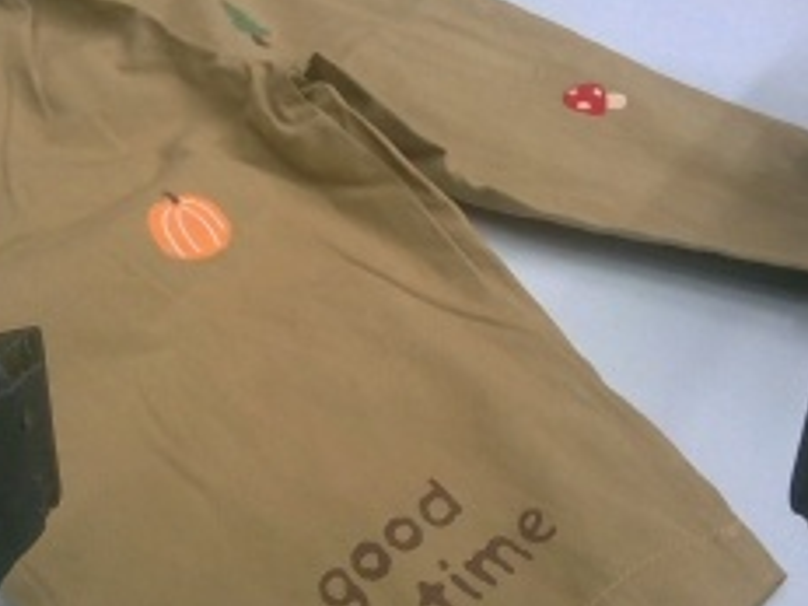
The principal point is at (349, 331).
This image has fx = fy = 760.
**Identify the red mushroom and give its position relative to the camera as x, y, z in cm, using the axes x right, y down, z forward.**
(11.1, -10.4, 33.9)

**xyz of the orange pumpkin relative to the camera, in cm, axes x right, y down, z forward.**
(-5.2, -3.3, 24.2)

